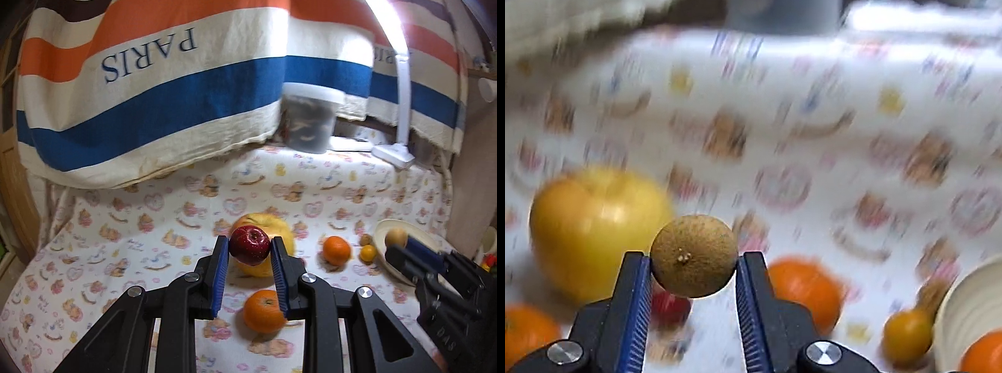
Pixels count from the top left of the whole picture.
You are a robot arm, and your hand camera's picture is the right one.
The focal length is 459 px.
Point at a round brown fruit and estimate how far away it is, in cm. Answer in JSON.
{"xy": [693, 255], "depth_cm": 11.9}
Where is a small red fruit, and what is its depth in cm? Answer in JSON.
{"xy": [672, 308], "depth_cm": 24.4}
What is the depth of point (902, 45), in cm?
26.2
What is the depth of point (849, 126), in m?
0.270
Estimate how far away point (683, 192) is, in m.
0.327
